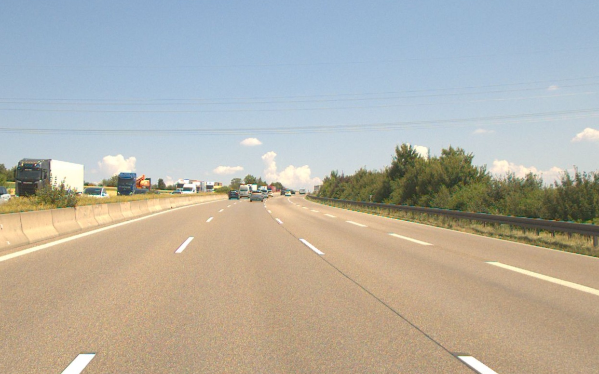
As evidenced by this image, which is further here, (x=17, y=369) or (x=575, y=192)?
(x=575, y=192)

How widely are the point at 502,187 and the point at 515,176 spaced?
1.64 meters

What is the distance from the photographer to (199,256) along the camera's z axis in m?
18.4

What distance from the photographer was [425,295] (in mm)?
12279

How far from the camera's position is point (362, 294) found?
39.8ft

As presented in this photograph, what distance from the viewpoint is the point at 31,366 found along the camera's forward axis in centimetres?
672

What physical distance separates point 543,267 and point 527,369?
1090cm

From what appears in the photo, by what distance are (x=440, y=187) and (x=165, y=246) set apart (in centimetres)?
3638

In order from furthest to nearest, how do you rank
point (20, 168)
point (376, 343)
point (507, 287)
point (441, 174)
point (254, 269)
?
1. point (20, 168)
2. point (441, 174)
3. point (254, 269)
4. point (507, 287)
5. point (376, 343)

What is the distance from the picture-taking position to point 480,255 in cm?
2074

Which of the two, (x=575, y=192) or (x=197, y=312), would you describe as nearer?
(x=197, y=312)

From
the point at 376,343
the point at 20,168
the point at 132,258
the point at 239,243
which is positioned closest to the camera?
the point at 376,343

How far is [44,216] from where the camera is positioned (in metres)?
22.8

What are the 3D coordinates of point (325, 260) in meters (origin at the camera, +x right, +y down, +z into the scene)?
(0.59, 1.62, 18.14)

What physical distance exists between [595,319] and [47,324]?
6.84 meters

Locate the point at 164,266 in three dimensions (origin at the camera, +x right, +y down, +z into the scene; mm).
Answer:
(-2739, 1544, 15625)

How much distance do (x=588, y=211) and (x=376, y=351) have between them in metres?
27.5

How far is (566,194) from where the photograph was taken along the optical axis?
33.3 metres

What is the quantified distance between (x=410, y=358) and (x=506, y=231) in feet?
80.8

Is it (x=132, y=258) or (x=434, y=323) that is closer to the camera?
(x=434, y=323)

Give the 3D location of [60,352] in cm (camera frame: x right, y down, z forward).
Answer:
(-226, 149, 724)

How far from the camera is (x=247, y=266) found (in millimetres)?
16137

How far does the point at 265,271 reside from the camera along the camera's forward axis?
50.4ft
